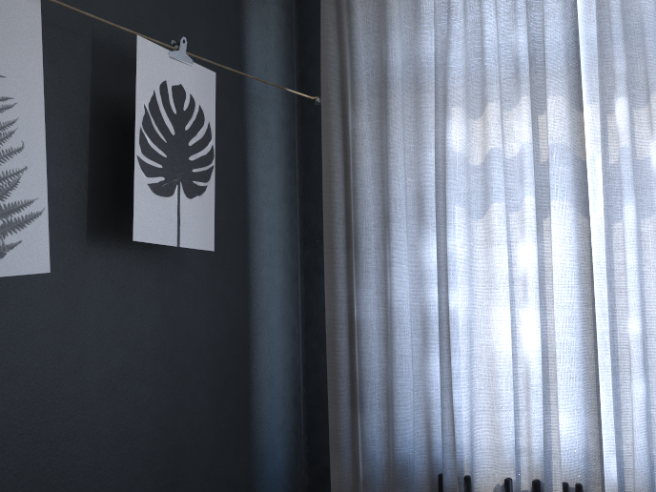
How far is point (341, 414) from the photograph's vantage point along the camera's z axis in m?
3.09

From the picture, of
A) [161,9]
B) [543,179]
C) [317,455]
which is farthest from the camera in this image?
[317,455]

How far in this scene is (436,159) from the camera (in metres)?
2.97

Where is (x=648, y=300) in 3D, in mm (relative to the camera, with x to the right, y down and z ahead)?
(994, 169, 2631)

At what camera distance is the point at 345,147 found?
3124 mm

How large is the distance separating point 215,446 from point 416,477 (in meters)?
0.71

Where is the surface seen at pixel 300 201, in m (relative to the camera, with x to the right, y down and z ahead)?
(-0.11, -0.18, 3.39)

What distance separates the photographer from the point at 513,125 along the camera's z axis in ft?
9.44

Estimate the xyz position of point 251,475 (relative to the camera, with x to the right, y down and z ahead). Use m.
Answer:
(-0.27, 0.80, 2.97)

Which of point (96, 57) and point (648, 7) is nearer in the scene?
point (96, 57)

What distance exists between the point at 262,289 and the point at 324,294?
1.06ft

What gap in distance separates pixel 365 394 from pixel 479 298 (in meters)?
0.56

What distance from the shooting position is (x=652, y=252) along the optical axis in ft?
8.66

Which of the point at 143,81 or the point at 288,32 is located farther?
the point at 288,32

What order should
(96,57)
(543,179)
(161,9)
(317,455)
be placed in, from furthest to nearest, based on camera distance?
(317,455) → (543,179) → (161,9) → (96,57)

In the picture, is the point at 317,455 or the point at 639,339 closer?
the point at 639,339

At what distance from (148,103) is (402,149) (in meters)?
1.06

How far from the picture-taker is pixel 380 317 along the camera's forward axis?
3028 millimetres

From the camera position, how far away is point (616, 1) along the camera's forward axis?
2756mm

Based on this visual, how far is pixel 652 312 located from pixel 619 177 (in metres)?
0.43

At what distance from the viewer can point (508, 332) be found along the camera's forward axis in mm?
2888

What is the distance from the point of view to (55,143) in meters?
2.15

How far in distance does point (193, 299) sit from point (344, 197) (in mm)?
742
